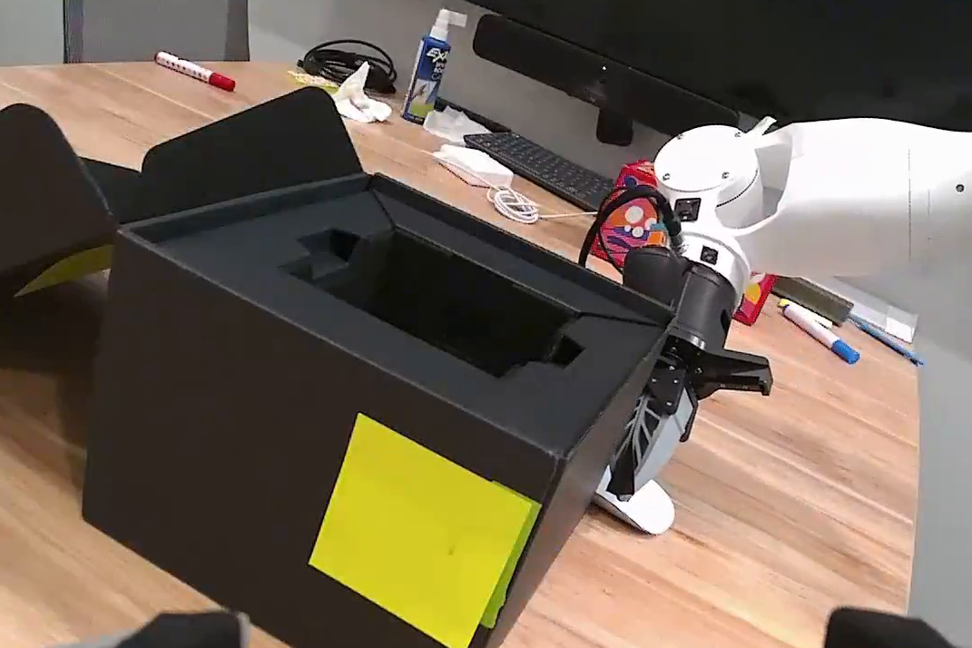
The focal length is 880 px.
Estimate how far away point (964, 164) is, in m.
0.553
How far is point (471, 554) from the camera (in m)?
0.342
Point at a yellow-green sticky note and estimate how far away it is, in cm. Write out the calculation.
Pixel: (424, 536)
Edge pixels: (332, 493), (507, 583)
Size in pixels = sqrt((507 - 332)^2 + (583 - 493)^2) = 197 px
Actual size ≈ 8.0 cm
Depth = focal length * actual size / size in pixels = 880 * 8.0 / 197 = 35.7 cm
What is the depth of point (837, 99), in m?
1.315
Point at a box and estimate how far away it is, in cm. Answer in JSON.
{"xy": [359, 405], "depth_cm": 33.9}
